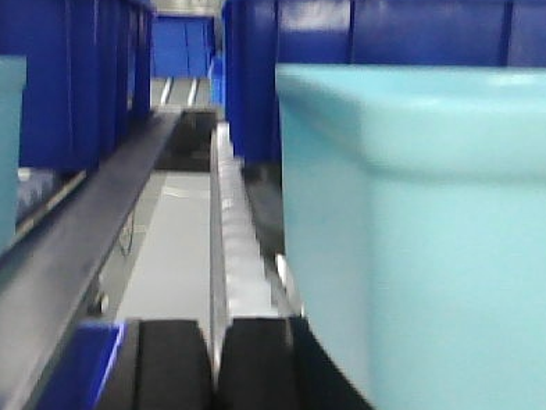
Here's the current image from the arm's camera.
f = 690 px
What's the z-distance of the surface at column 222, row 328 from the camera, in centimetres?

35.5 centimeters

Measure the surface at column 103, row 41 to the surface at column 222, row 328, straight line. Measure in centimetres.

36.9 centimeters

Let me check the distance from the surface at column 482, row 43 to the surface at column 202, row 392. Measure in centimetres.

54.8 centimeters

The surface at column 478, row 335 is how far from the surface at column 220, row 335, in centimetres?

18.3 centimeters

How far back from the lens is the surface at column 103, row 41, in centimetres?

62.3 centimeters

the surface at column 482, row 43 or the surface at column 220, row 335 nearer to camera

the surface at column 220, row 335

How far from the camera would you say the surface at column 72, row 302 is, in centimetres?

32.7 centimeters

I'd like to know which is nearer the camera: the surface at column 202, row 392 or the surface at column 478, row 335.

the surface at column 202, row 392

